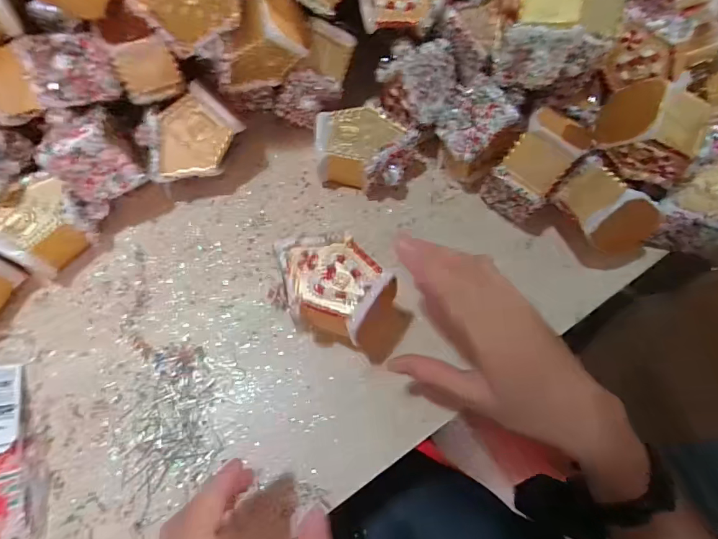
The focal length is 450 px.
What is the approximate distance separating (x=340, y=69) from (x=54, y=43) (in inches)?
8.05

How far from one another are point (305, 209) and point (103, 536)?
0.892 ft

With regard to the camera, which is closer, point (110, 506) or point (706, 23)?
point (110, 506)

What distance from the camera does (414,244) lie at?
28.6cm

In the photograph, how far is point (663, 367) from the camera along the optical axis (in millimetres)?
371

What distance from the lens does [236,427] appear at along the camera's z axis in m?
0.319

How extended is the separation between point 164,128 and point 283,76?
104mm

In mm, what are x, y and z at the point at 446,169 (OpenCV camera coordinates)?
(79, -90, 405)

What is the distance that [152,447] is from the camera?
0.311 meters

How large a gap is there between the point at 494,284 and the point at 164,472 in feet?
0.832

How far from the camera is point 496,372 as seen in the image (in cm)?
25.9

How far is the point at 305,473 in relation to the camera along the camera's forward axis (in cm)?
30.9

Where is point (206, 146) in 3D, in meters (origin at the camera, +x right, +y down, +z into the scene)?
(-0.120, -0.097, 0.352)

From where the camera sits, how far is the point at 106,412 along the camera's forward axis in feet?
1.045

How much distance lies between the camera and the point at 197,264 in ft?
1.188

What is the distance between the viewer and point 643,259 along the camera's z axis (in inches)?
14.51

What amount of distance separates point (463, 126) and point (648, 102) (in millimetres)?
123

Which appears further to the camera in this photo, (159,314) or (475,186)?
(475,186)

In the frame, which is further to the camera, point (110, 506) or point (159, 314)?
point (159, 314)

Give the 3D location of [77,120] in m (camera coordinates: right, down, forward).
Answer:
(-0.198, -0.105, 0.314)

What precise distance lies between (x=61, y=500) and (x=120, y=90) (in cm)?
29.1
